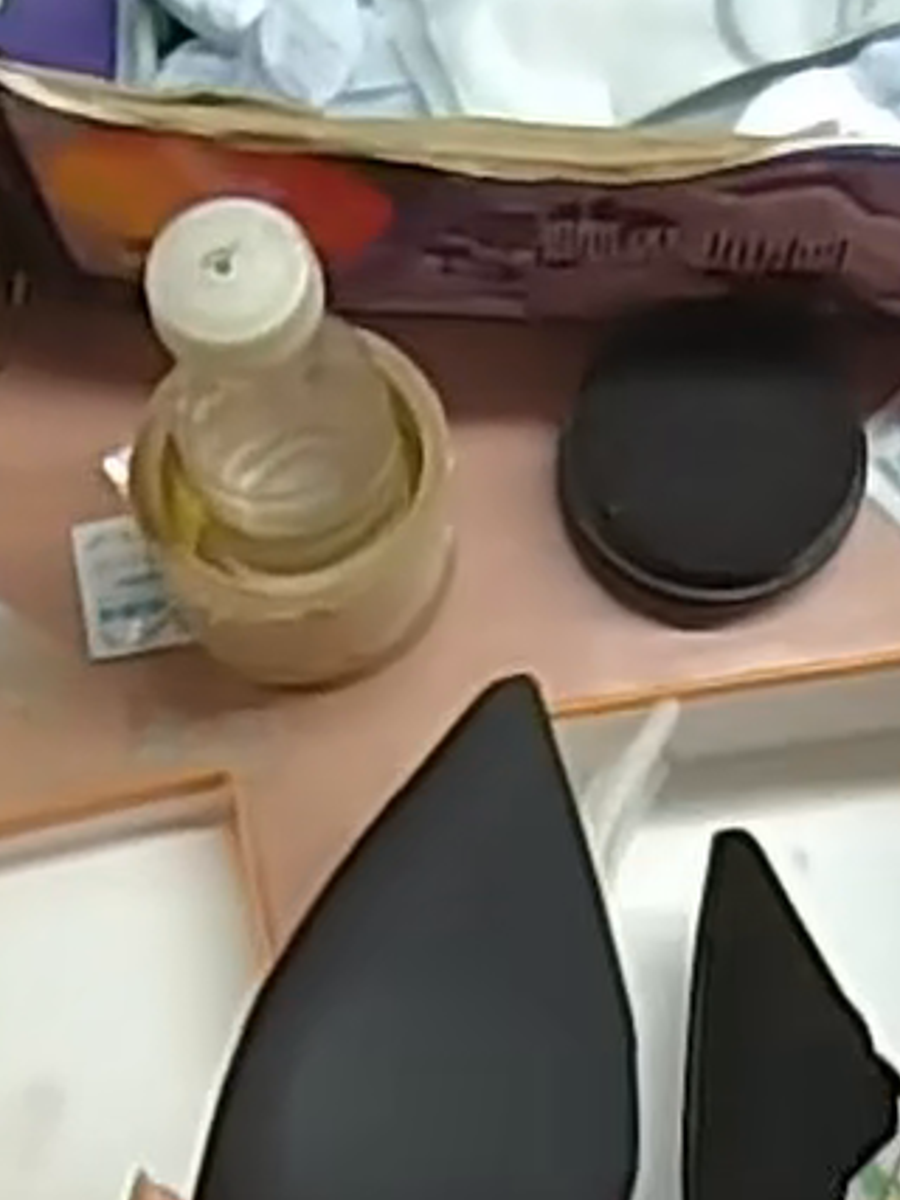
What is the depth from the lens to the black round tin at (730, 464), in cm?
65.1
